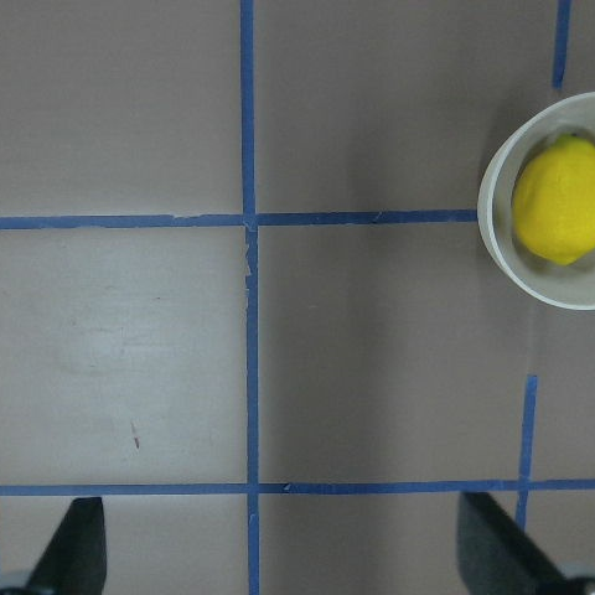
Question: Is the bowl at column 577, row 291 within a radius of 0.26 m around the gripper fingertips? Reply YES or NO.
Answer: NO

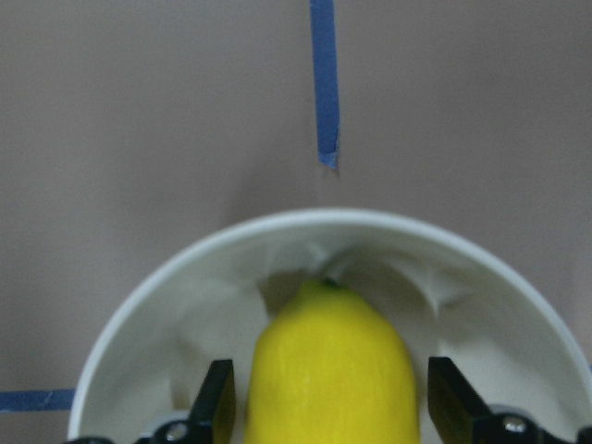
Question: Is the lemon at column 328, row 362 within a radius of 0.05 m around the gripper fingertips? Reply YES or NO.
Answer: YES

